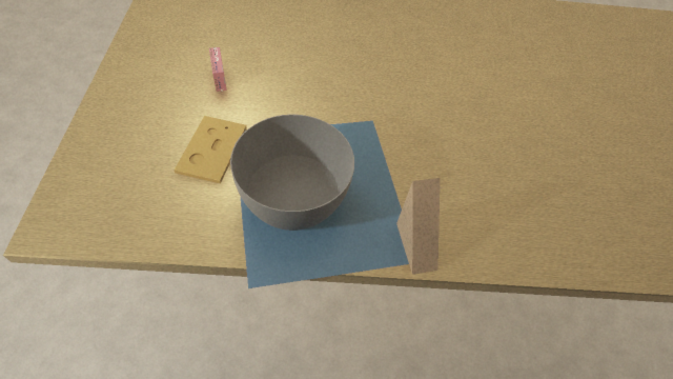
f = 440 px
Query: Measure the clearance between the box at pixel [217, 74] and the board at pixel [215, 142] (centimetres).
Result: 8
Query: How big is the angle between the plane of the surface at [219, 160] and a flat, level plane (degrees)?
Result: 0
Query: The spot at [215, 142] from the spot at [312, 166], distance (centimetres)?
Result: 19
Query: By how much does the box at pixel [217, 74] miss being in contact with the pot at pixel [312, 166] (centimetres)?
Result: 20
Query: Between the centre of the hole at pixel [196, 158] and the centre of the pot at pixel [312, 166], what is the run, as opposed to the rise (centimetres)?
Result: 19
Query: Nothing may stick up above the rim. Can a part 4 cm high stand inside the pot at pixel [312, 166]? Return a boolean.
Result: true
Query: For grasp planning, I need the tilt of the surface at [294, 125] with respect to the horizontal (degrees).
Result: 84
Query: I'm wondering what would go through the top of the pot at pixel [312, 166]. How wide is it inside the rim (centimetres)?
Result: 20
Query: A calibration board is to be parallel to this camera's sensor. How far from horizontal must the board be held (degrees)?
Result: 35
